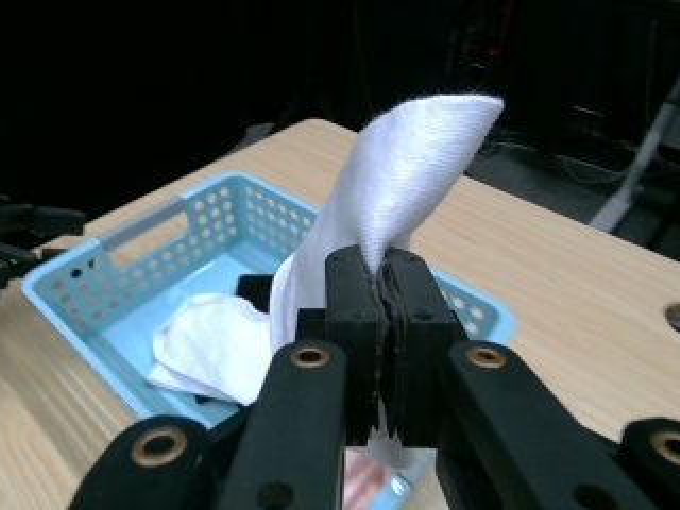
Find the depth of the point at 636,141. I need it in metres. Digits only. 1.796
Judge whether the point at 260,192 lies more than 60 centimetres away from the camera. No
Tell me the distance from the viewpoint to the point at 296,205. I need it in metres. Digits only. 0.408
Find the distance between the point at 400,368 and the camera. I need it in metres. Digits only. 0.078
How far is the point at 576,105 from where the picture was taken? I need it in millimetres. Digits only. 1832
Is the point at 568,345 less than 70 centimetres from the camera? Yes
